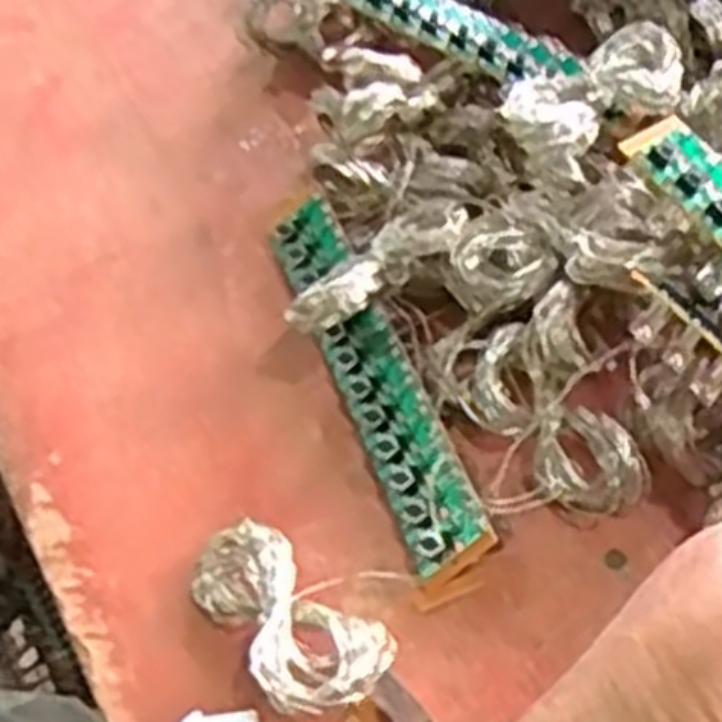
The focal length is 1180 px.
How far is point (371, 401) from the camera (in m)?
0.31
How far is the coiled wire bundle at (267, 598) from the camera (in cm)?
26.8
